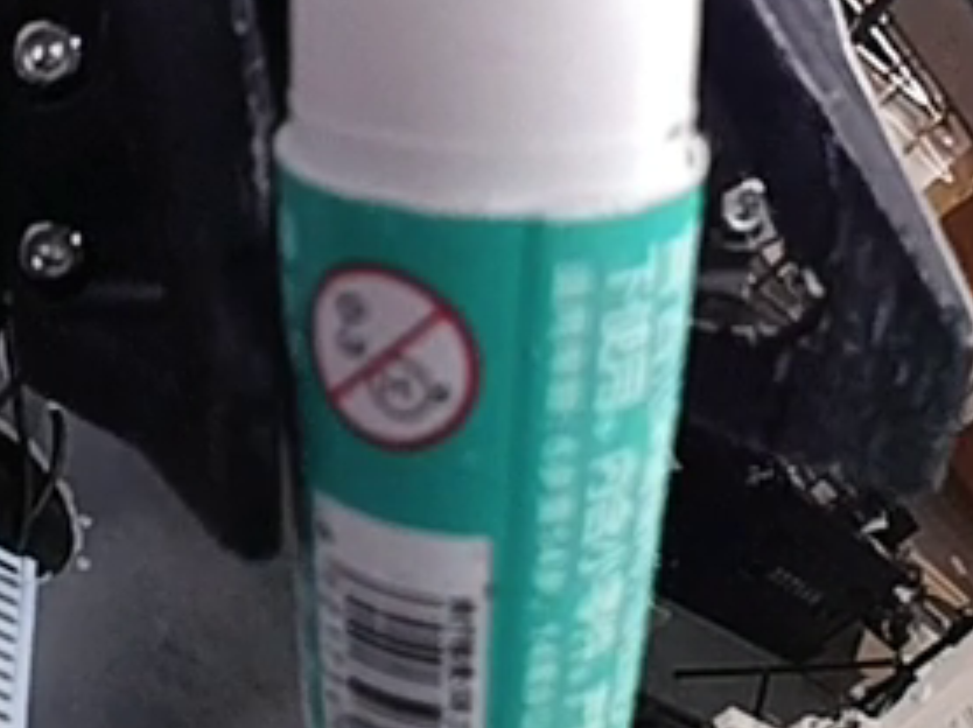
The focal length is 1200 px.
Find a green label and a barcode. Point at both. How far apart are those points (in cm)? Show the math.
Green label: pixel (491, 362), depth ~ 5.7 cm
Barcode: pixel (400, 649), depth ~ 6.4 cm
Difference in the image plane ~ 1.8 cm
Depth difference = 6.4 - 5.7 = 0.7 cm
Straight-line distance = sqrt(difference in the image plane**2 + depth difference**2) = sqrt(1.8**2 + 0.7**2) = 1.9 cm
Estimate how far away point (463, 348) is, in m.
0.057
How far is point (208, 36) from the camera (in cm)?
8.7
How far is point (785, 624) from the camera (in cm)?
368.9
